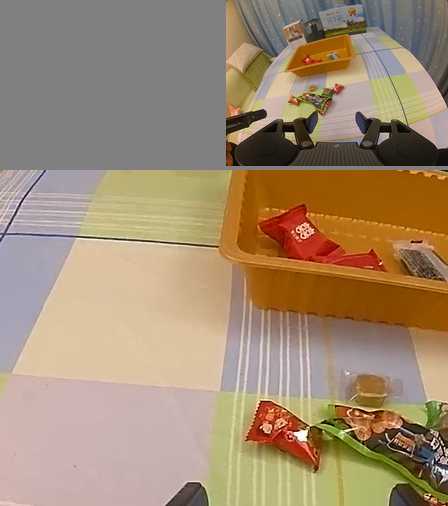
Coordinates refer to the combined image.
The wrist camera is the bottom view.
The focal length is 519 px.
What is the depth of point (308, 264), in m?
0.356
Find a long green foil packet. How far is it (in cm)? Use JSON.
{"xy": [411, 451], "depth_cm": 30.7}
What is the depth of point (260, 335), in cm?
39.2
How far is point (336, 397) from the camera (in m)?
0.361
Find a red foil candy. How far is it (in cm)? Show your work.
Position in the image: (281, 430)
Edge pixels: (253, 418), (319, 447)
Span in pixels = sqrt((319 - 253)^2 + (447 - 418)^2) = 72 px
Physical span ≈ 4.4 cm
Distance = focal length * physical span / span in pixels = 519 * 4.4 / 72 = 31.7 cm
